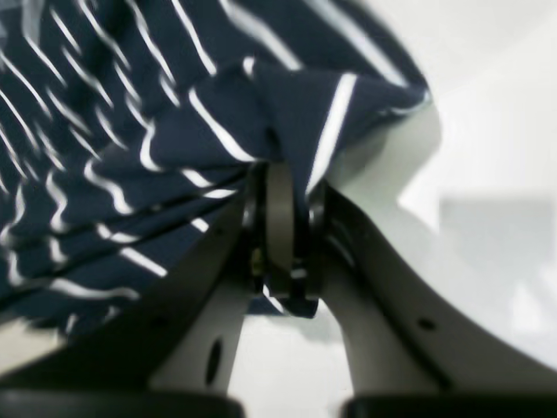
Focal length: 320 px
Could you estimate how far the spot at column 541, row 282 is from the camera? Maybe 13.2 cm.
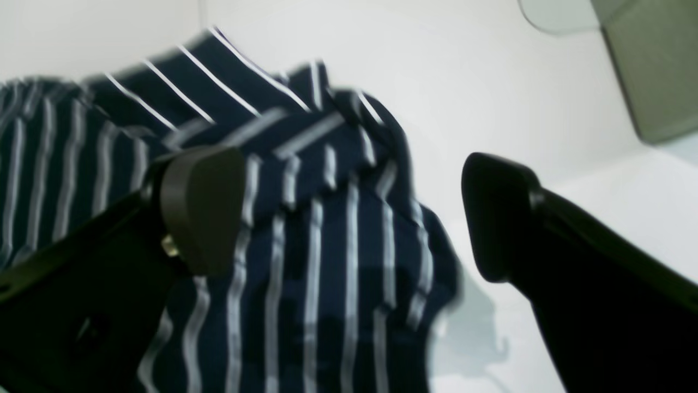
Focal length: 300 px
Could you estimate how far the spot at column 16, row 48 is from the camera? Maybe 24.1 cm.
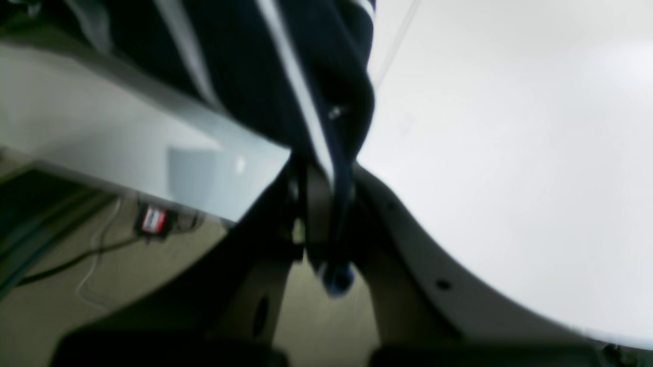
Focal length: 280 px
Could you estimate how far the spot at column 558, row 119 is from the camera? Maybe 24.2 cm.
